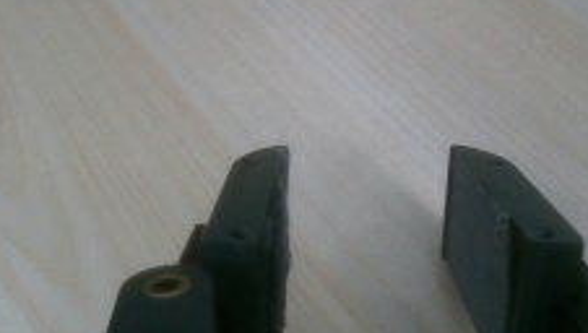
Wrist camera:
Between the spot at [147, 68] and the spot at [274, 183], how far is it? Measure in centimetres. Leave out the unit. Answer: 8.9
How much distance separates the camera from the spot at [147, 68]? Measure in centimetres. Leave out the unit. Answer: 16.2
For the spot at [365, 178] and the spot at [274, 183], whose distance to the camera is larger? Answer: spot at [365, 178]
